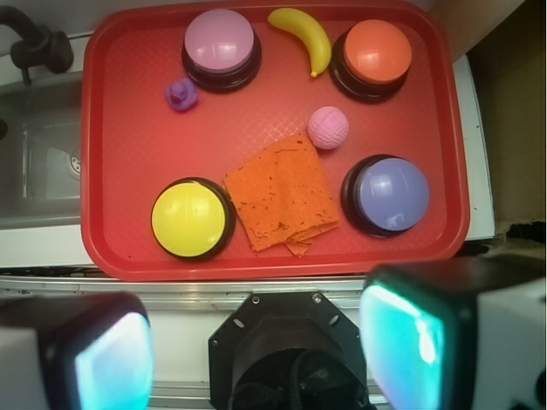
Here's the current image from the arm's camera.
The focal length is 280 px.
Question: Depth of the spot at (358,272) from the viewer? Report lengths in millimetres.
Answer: Around 301 millimetres.

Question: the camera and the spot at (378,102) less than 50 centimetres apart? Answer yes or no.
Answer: yes

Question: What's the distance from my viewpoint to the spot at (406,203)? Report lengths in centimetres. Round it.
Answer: I'd say 28 centimetres.

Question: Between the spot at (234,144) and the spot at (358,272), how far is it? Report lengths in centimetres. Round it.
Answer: Roughly 20 centimetres in a straight line.

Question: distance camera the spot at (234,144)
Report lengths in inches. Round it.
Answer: I'd estimate 13 inches.

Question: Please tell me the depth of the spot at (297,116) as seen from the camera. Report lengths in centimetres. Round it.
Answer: Roughly 31 centimetres from the viewpoint.

